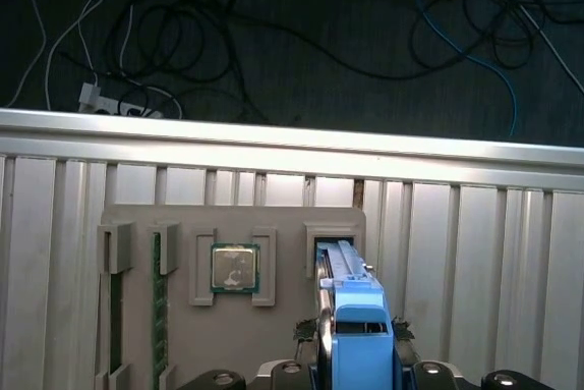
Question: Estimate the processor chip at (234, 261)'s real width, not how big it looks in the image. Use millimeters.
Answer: around 35 millimeters

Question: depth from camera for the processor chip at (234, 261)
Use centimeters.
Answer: around 30.3 centimeters

